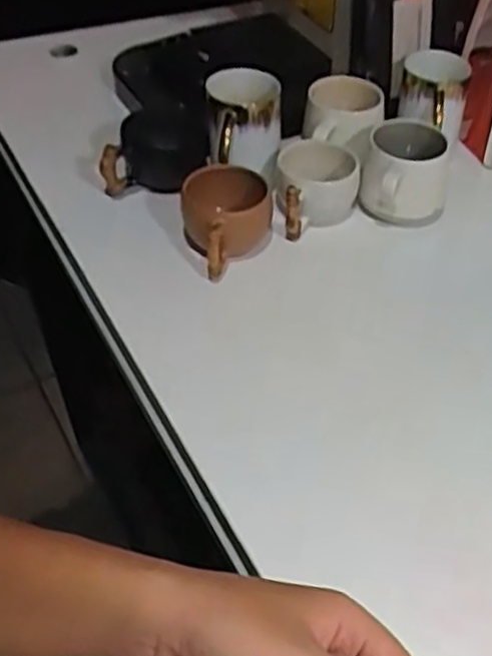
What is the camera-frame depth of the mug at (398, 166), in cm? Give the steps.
Edges: (403, 118), (403, 226)
Physical span across the view ≈ 10.9 cm
Span in the image = 226 - 118 = 108 px
Focal length ≈ 740 px
Depth = focal length * physical span / span in the image = 740 * 10.9 / 108 = 74.7 cm
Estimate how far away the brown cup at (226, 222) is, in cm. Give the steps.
Edges: (218, 164), (217, 281)
Physical span across the view ≈ 11.0 cm
Span in the image = sqrt((218 - 217)^2 + (281 - 164)^2) = 117 px
Depth = focal length * physical span / span in the image = 740 * 11.0 / 117 = 69.6 cm
